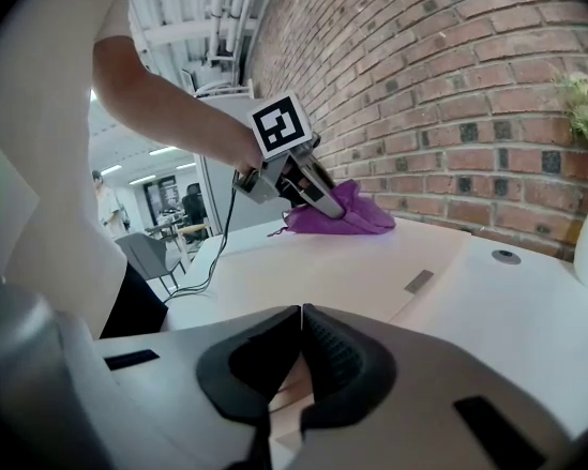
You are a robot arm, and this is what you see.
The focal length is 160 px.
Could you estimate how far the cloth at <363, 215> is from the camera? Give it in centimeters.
It's about 24.1 cm away.
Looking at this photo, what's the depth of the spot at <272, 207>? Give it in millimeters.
The spot at <272, 207> sits about 1102 mm away.
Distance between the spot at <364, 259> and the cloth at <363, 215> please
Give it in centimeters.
Roughly 8.3 cm.
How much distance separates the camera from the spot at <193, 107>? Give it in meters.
Estimated at 0.178 m.
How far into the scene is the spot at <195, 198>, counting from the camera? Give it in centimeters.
Depth: 235.0 cm.
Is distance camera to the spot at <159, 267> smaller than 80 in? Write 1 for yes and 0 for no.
1
